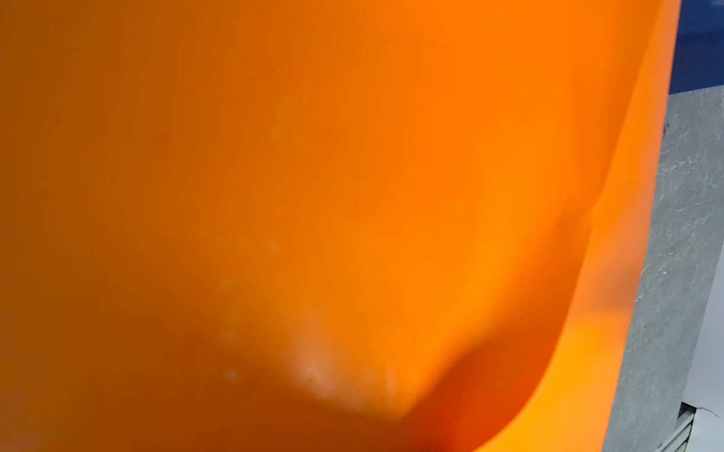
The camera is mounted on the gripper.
Please tell me the depth of pixel (719, 435) as seen from the camera.
[A] 86.4 centimeters [B] 27.4 centimeters [C] 48.6 centimeters
-> C
Give the depth of pixel (703, 35) relative to the camera.
[A] 10.3 centimeters [B] 19.6 centimeters [C] 37.1 centimeters [D] 70.2 centimeters
-> B
Pixel (679, 268) from pixel (705, 108), distance?
[A] 14.8 centimeters [B] 10.1 centimeters
-> A
At what distance from the camera does pixel (679, 268) appear?
[A] 19.5 centimeters [B] 66.2 centimeters [C] 35.9 centimeters [D] 10.6 centimeters
-> C
Which is farther out, pixel (711, 405) or pixel (669, 376)?
[A] pixel (711, 405) [B] pixel (669, 376)
-> A
Could you work out the distance between pixel (703, 35) and pixel (719, 435)?
[A] 164.8 centimeters [B] 59.6 centimeters [C] 273.9 centimeters [D] 99.1 centimeters
-> B
Does pixel (714, 251) lie beyond 20 centimeters of the camera?
[A] No [B] Yes
-> B
